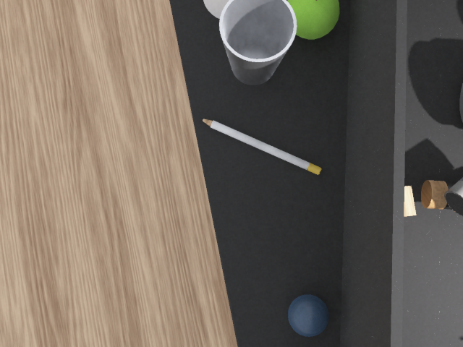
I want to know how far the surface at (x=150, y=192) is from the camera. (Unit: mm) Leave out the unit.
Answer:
1414
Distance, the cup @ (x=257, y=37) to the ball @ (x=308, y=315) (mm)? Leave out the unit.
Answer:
309
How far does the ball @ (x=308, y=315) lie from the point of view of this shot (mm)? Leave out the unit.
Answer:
495
